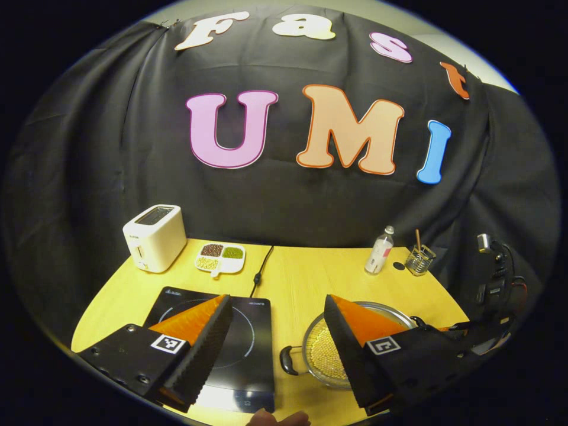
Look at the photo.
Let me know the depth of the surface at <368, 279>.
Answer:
Maybe 0.519 m.
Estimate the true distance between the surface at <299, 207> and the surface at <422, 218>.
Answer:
Around 0.536 m, point to point.
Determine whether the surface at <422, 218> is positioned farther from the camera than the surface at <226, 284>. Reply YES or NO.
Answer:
YES
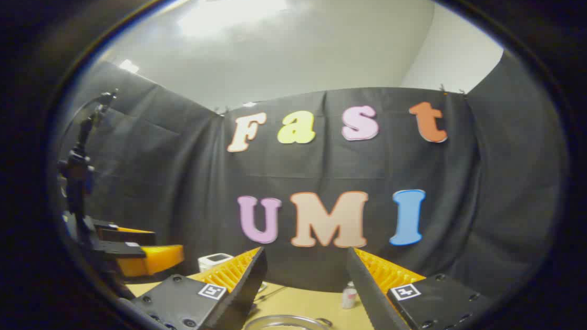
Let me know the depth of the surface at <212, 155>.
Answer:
Maybe 1.116 m.
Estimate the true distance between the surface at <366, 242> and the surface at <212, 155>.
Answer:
Around 1.137 m, point to point.
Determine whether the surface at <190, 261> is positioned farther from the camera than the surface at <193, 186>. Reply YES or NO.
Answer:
NO
